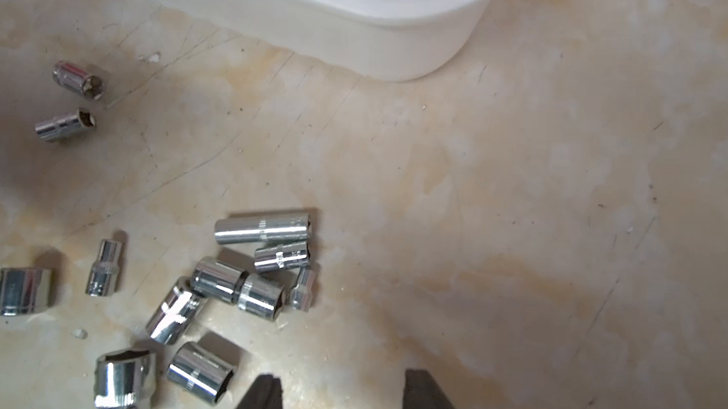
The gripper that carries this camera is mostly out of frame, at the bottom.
The axial distance from the jaws to the short socket at (103, 274) is 7.0cm.
In the pointing direction, the distance still to close between the jaws and the medium socket at (200, 372) is 4.1cm.
In the photo, the short socket at (103, 274) is found to the left of the gripper.
The arm's lateral step to align the jaws with the medium socket at (200, 372) is 6.4cm left.
